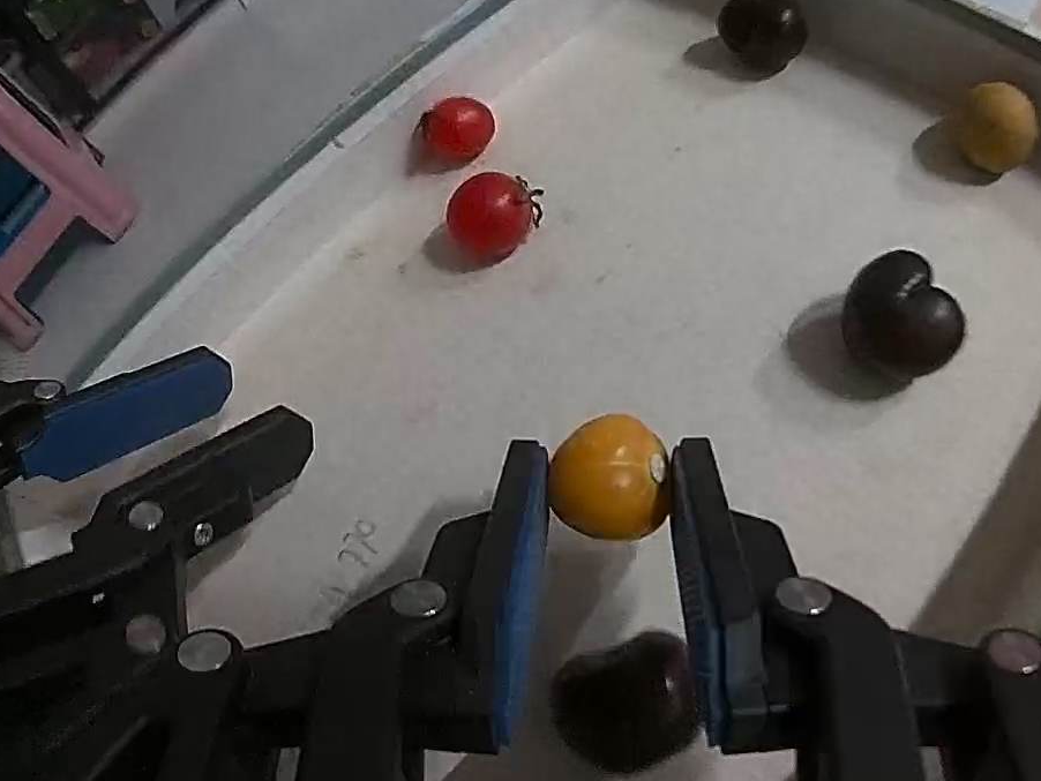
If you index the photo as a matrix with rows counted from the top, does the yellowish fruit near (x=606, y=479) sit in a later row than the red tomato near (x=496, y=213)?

yes

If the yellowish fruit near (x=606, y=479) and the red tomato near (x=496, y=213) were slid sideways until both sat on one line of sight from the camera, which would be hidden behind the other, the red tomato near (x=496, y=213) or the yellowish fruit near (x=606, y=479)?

the red tomato

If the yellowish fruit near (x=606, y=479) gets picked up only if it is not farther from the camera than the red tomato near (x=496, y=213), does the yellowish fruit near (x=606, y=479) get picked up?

yes

